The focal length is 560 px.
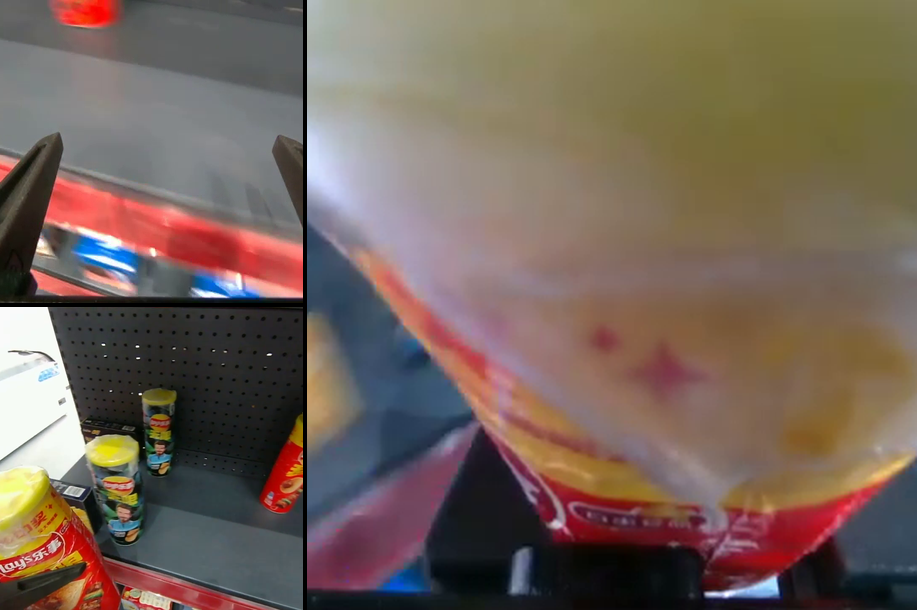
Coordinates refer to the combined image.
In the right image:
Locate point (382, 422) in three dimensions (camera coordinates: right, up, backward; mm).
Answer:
(-109, -56, -263)

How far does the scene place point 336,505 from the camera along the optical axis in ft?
0.800

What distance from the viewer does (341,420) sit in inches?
10.27

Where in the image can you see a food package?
(672, 458)

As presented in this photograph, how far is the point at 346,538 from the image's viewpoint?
246 millimetres

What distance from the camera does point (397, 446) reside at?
0.262 m

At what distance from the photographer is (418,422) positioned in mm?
269

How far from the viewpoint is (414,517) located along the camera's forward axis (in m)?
0.263

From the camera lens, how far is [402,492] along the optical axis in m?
0.261

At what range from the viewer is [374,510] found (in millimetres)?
253

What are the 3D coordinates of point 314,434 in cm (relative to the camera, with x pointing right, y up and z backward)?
(-13.4, -5.8, -24.8)
